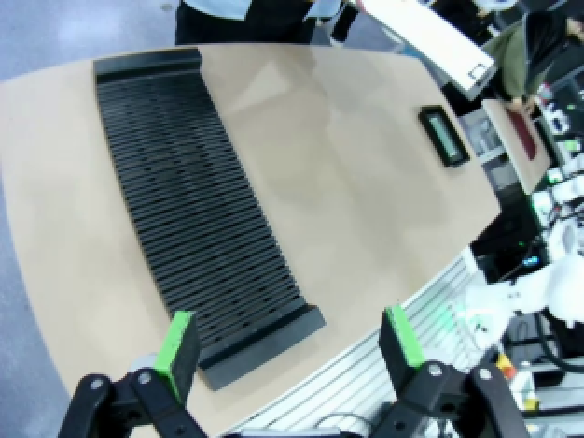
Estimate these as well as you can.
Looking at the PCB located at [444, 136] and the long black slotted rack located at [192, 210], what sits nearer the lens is the long black slotted rack.
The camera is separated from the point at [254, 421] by 52.0 cm.
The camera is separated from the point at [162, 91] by 44.2 cm.
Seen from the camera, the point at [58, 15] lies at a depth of 121.1 cm.
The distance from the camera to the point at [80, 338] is 30.9 cm.
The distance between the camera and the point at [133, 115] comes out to 40.8 cm.
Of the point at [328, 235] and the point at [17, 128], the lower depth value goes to the point at [17, 128].
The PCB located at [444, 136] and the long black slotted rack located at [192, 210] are 75.8 cm apart.
